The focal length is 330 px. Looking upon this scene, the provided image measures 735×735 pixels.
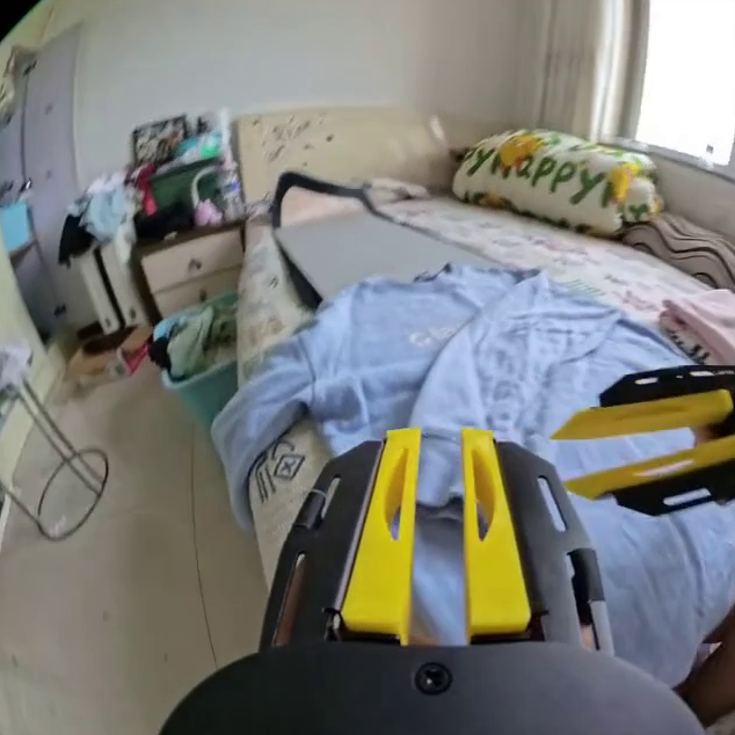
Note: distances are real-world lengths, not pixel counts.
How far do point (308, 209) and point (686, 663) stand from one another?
1929mm

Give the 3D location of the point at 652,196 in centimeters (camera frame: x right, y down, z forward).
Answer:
(141.0, -100.5, 117.4)

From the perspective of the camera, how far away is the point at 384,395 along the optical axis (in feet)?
1.301

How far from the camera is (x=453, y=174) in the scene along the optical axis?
7.604ft

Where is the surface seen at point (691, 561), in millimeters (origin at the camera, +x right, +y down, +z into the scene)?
(296, 173, 162)

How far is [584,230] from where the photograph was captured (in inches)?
56.11

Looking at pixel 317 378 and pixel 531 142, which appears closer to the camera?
pixel 317 378

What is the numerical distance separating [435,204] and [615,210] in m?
1.016

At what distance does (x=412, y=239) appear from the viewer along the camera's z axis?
43.28 inches

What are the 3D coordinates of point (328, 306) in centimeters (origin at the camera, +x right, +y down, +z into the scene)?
(-7.2, -11.1, 60.0)

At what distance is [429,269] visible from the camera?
0.806 metres

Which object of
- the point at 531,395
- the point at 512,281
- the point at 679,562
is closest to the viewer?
the point at 679,562

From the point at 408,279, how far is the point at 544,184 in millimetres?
1365

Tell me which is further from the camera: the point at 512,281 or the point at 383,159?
the point at 383,159

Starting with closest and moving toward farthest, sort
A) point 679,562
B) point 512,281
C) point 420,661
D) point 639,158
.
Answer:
point 420,661, point 679,562, point 512,281, point 639,158

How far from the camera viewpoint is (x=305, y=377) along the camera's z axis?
44.7 cm

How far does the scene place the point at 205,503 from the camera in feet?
3.049

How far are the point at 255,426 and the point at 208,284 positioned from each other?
164.6cm

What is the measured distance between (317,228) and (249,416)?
115.1 cm

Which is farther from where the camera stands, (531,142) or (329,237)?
(531,142)

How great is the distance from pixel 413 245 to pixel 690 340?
2.750ft

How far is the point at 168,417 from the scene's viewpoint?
1.284m

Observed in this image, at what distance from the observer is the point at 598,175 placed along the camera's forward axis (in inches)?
48.09
